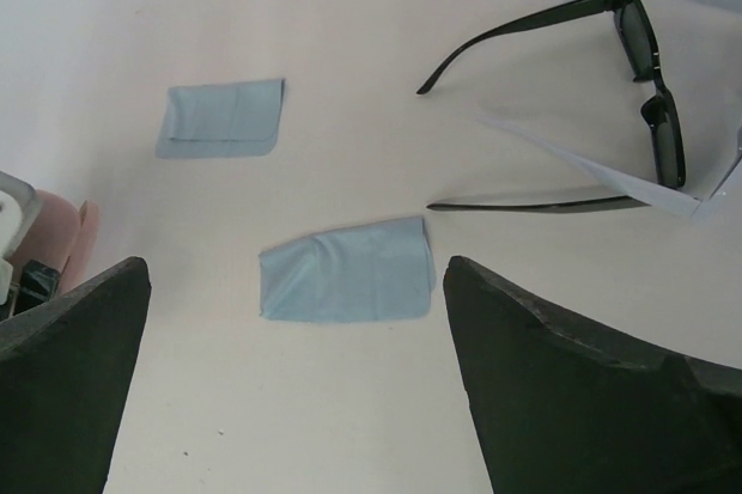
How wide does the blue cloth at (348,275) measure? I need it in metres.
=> 0.070 metres
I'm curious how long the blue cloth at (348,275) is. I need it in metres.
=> around 0.136 metres
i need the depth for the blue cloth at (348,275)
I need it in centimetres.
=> 38.6 centimetres, roughly.
